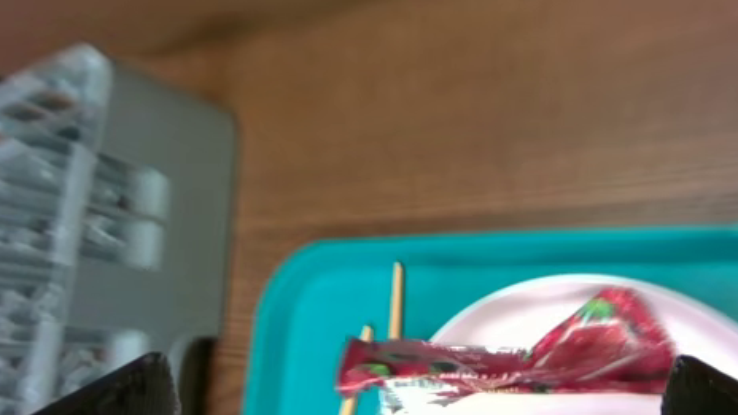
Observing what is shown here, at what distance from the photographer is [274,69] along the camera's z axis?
14.85 inches

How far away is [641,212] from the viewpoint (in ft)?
0.738

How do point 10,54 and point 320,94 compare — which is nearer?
point 320,94

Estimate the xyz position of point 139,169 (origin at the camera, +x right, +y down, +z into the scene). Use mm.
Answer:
(-137, -23, 322)

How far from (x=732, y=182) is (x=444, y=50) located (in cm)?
17.0

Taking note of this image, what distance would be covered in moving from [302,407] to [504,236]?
0.147 m

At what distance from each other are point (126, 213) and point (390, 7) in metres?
0.206

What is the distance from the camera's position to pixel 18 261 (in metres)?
0.397

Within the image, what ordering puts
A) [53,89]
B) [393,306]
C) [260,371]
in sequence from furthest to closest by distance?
[53,89]
[260,371]
[393,306]

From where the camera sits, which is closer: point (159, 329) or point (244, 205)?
point (159, 329)

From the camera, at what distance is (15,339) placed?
38.7cm

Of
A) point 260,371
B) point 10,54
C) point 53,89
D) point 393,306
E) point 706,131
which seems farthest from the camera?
point 10,54

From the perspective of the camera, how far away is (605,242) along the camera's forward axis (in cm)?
21.6

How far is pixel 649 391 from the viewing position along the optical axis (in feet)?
0.613

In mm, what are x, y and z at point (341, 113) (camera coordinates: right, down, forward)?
(-17, -60, 333)

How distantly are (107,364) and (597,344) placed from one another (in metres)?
0.249

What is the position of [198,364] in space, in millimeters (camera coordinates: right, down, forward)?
(-106, 99, 337)

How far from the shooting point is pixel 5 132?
36.9 cm

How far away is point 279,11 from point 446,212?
0.664ft

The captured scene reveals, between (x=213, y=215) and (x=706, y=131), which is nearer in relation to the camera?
(x=706, y=131)

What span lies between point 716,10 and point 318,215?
23.9cm

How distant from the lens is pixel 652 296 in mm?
192

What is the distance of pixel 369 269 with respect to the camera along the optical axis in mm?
286
